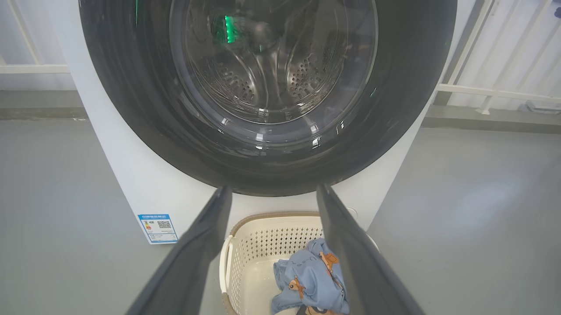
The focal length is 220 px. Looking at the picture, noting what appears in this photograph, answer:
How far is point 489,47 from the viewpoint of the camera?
42.87 inches

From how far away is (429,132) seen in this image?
120.6cm

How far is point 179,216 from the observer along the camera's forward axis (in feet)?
1.53

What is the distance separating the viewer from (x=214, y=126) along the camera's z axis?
362 mm

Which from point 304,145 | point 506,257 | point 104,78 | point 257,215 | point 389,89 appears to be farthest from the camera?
point 506,257

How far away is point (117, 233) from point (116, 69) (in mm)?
474

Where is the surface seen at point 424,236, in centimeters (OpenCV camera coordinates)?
(42.2, 24.2, 62.1)

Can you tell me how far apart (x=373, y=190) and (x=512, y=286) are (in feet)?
1.45

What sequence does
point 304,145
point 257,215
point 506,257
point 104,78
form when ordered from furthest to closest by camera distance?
point 506,257 → point 257,215 → point 304,145 → point 104,78

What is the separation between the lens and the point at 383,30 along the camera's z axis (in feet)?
0.95

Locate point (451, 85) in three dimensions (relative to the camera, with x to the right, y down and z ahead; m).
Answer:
(1.010, -0.401, 1.239)

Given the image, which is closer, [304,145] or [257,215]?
[304,145]

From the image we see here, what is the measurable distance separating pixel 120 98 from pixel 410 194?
0.87 meters

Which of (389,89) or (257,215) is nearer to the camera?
(389,89)

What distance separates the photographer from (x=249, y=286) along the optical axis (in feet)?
1.57

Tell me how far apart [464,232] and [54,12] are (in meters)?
1.01

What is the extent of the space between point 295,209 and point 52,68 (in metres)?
1.24

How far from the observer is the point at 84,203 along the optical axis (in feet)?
2.02

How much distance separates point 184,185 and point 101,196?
0.43 metres

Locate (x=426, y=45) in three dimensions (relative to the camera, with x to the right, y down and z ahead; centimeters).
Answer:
(19.8, -14.6, 28.5)

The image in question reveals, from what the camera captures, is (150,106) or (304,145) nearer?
(150,106)

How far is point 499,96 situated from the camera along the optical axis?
1197mm

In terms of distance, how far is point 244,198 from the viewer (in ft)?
1.52
